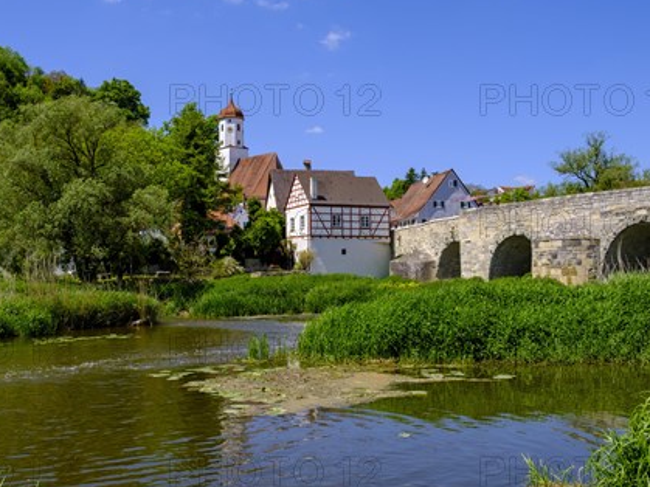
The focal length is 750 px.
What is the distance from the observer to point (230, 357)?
1614 centimetres

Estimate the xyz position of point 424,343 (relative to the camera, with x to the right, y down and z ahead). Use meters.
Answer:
(1.86, 1.88, 13.98)

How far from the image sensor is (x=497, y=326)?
46.4ft

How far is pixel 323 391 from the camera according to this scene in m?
11.1

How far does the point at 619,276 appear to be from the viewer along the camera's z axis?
661 inches

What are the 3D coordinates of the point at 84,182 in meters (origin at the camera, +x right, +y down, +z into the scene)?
(-10.42, -2.65, 32.48)

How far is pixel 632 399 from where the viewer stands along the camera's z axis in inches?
396

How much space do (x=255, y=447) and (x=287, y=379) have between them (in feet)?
13.7

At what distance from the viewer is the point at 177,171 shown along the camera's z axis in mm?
44203

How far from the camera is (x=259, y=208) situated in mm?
56303

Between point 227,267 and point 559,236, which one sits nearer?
point 559,236

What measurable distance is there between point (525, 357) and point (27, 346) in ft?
41.4

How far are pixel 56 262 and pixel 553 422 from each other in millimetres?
27457

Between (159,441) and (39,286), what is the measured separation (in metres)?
17.3

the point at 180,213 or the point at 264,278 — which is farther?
the point at 180,213

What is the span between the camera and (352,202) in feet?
184

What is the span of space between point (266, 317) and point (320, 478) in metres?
22.8

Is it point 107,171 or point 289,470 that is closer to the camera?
point 289,470

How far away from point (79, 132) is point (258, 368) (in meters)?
23.5

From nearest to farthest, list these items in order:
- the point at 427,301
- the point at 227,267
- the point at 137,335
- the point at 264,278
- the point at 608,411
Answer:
the point at 608,411 < the point at 427,301 < the point at 137,335 < the point at 264,278 < the point at 227,267

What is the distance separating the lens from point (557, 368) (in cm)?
1321

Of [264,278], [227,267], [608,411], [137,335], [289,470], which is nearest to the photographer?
[289,470]

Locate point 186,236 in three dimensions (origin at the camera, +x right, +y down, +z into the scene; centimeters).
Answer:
(-871, -43, 4721)
